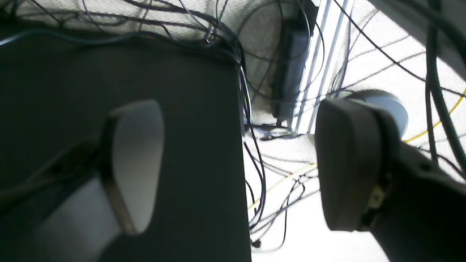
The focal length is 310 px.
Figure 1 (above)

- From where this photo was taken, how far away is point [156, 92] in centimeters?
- ~37.8 cm.
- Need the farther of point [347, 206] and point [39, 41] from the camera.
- Point [39, 41].
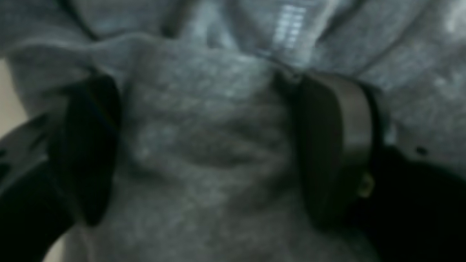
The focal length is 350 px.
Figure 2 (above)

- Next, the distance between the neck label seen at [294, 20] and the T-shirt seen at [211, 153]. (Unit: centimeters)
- ~4.7 cm.
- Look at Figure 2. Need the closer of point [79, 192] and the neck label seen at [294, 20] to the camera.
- Point [79, 192].
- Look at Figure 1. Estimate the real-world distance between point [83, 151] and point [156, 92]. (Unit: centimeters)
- ~30.2 cm.
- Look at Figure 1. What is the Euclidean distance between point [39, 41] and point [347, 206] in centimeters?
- ~46.6 cm.
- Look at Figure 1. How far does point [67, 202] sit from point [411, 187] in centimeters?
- ~7.9 cm.
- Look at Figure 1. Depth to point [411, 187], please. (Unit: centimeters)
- ~7.0 cm.
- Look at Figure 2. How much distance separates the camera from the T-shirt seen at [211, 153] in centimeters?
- ~10.2 cm.
